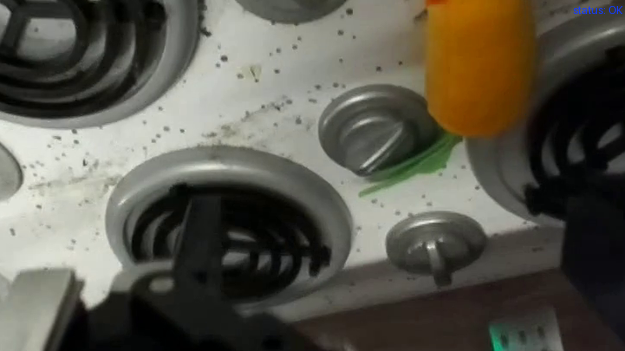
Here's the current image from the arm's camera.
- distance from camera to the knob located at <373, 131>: 29 centimeters
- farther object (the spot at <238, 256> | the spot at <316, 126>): the spot at <238, 256>
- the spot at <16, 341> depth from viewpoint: 9 centimeters
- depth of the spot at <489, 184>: 31 centimeters
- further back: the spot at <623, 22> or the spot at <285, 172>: the spot at <285, 172>
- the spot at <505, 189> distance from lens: 31 centimeters
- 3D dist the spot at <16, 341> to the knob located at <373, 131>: 22 centimeters
